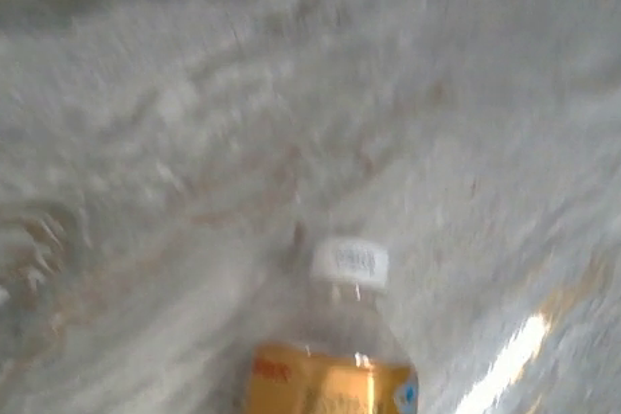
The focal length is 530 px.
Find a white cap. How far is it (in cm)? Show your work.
Pixel: (348, 261)
Endpoints: (313, 253), (387, 268)
Span in the image = sqrt((387 - 313)^2 + (268 - 253)^2) = 76 px
Physical span: about 2.9 cm
Depth = focal length * physical span / span in the image = 530 * 2.9 / 76 = 20.2 cm
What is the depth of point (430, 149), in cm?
25.2
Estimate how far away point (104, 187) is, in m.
0.251
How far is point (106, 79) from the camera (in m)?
0.258
